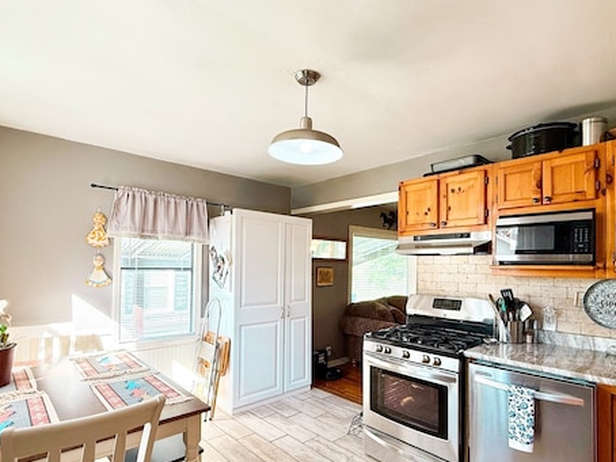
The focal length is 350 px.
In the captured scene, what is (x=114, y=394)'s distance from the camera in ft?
5.97

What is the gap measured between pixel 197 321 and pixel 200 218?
1.13m

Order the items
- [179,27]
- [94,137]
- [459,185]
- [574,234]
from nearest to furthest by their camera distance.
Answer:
[179,27]
[574,234]
[459,185]
[94,137]

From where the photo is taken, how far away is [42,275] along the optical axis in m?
3.13

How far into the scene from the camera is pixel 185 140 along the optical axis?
3.23 m

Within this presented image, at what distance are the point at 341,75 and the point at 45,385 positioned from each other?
7.71 ft

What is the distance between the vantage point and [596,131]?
209 cm

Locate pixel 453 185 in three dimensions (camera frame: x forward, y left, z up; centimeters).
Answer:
(273, -117, 35)

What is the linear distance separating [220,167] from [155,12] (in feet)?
7.99

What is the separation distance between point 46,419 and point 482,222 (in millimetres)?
2751

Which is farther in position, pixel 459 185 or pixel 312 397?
pixel 312 397

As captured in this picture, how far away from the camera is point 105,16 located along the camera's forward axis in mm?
1691

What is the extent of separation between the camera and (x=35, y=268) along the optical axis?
3.11 meters

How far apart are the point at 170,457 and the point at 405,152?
114 inches

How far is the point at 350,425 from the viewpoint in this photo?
308 cm

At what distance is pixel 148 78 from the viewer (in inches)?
86.4

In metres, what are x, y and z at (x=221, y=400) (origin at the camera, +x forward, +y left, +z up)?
(3.59, 0.88, -1.77)

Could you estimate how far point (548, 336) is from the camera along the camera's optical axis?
92.5 inches

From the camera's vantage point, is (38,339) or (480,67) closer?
(480,67)

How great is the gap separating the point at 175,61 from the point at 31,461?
1.90m

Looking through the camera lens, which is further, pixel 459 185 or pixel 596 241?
pixel 459 185

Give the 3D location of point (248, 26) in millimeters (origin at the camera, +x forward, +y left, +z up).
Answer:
(1681, 251, 902)

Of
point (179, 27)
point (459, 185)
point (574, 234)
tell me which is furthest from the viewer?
point (459, 185)
